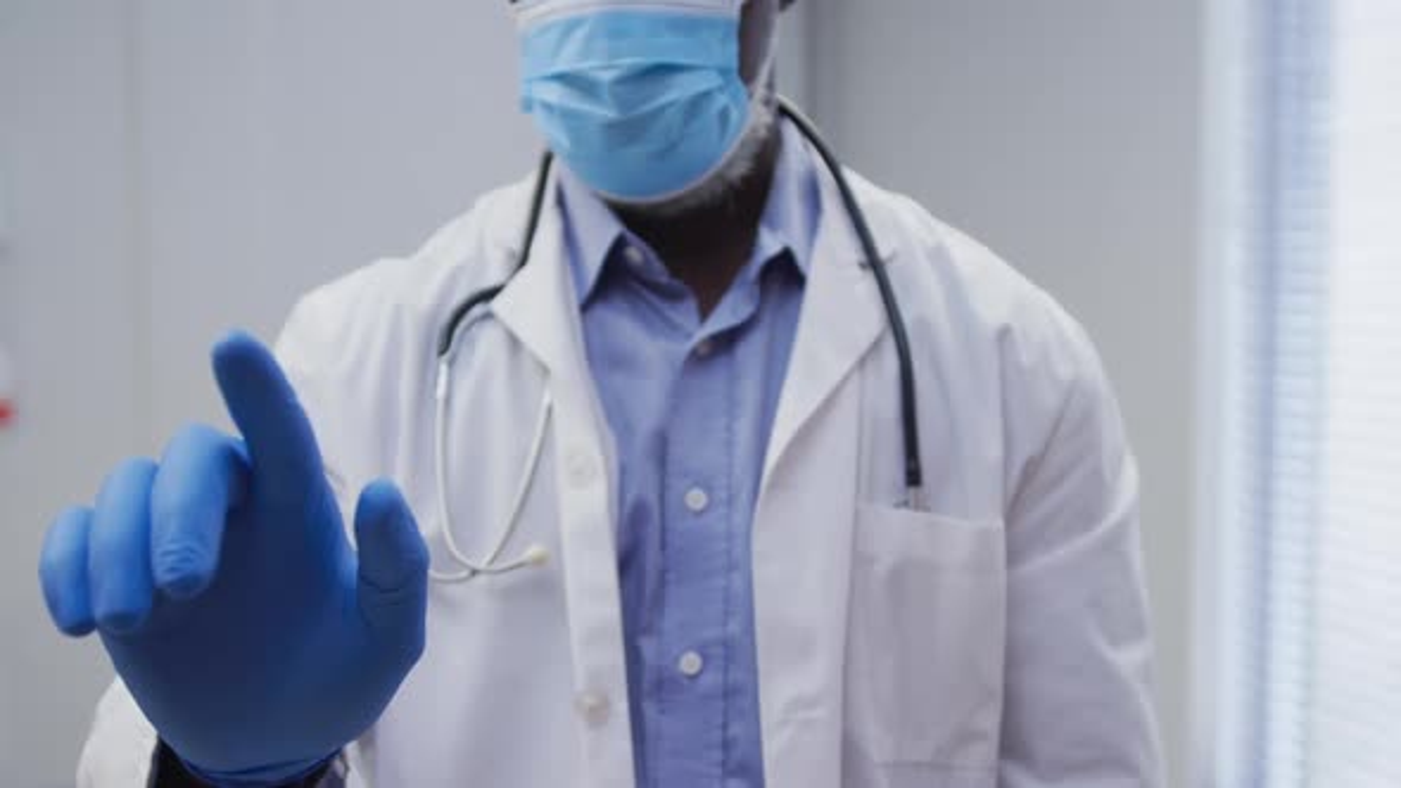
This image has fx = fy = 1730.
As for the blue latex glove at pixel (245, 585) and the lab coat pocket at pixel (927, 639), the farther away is the lab coat pocket.
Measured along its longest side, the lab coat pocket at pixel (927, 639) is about 5 in.
